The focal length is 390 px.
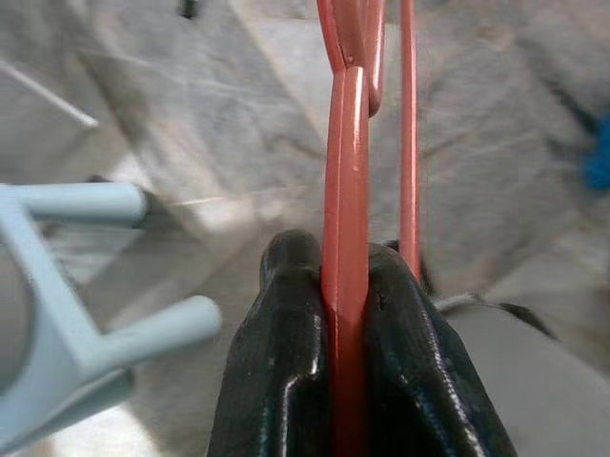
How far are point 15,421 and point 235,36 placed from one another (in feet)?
2.199

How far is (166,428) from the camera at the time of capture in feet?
2.584

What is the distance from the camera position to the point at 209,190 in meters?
0.727

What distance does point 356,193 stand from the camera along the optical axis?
73mm

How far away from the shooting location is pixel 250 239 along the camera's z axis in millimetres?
703

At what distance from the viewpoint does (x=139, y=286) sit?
79.5cm

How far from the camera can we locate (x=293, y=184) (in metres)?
0.675

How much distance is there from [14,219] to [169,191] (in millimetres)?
291

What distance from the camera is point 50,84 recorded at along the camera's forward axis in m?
0.838

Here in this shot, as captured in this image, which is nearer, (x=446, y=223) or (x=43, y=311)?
(x=43, y=311)

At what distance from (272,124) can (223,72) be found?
0.474ft

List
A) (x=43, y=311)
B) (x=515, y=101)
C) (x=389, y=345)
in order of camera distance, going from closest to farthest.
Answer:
(x=389, y=345) < (x=43, y=311) < (x=515, y=101)

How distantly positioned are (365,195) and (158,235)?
2.508 ft

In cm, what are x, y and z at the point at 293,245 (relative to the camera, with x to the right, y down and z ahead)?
(-0.3, 0.4, 8.6)

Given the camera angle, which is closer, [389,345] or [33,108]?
[389,345]

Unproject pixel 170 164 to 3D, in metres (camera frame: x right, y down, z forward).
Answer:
(-0.271, -0.123, 0.756)

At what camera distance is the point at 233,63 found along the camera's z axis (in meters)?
0.711

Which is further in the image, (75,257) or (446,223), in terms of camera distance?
(75,257)

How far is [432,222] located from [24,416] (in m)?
0.606

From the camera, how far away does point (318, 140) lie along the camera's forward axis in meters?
0.662

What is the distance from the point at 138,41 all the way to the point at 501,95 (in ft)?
2.295

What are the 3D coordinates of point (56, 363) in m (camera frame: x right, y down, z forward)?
(-0.291, 0.158, 0.443)

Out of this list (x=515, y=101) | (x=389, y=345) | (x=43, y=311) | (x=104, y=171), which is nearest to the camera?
(x=389, y=345)
